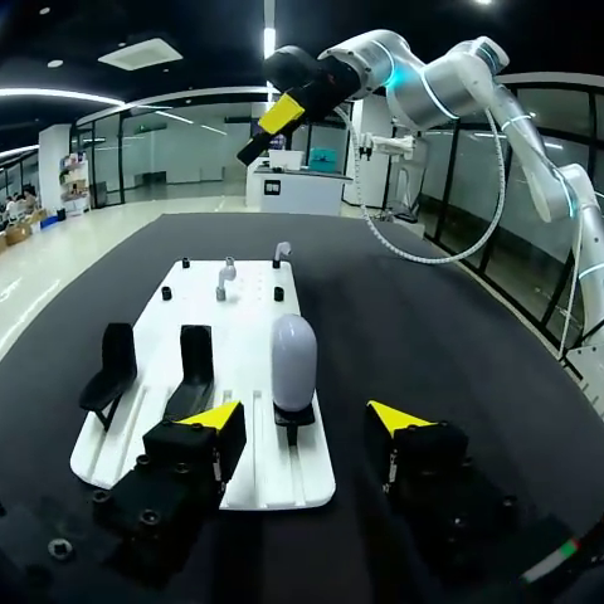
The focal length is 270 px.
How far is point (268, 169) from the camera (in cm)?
239.6
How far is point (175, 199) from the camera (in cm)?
425.6
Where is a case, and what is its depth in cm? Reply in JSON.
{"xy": [293, 359], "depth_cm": 11.9}
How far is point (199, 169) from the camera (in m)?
4.208
